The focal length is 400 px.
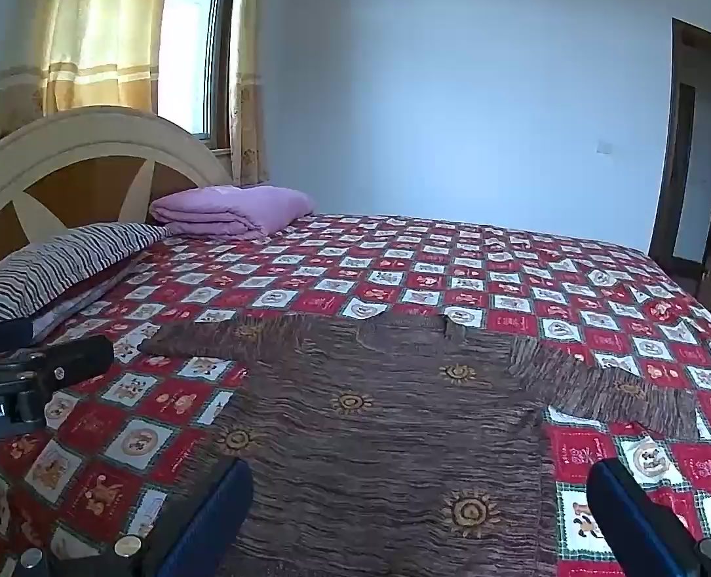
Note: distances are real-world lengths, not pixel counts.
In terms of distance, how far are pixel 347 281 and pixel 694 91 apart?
4233 millimetres

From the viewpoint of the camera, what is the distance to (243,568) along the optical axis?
11.20 inches

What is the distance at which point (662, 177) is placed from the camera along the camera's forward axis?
1.921 m

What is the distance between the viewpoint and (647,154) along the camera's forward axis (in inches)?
75.26

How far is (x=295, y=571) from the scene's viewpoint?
0.927ft

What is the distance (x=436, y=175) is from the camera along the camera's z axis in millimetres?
2317

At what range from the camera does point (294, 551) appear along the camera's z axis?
300 mm

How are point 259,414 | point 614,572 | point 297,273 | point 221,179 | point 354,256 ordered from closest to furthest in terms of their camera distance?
point 614,572
point 259,414
point 297,273
point 354,256
point 221,179

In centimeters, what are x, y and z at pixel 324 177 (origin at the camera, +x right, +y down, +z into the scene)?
(-20.5, -69.6, 247.2)

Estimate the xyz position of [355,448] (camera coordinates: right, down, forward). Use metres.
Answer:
(-0.003, 0.177, 0.424)

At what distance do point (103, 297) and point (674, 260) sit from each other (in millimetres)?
4586

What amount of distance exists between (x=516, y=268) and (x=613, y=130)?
170.2 centimetres

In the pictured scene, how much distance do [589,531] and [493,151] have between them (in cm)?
225.5

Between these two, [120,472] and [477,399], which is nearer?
[120,472]

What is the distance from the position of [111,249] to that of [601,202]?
246.1cm

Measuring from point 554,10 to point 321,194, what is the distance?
6.174ft

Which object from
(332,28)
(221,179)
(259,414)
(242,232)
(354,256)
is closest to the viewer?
(259,414)

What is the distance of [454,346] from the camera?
62.0 centimetres

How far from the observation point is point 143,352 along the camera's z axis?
636 millimetres

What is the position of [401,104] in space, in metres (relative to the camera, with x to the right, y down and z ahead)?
(0.236, -1.110, 2.232)

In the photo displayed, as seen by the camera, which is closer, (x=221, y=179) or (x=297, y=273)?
(x=297, y=273)

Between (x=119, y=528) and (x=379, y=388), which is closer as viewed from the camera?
(x=119, y=528)

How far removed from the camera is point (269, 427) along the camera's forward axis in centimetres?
45.7
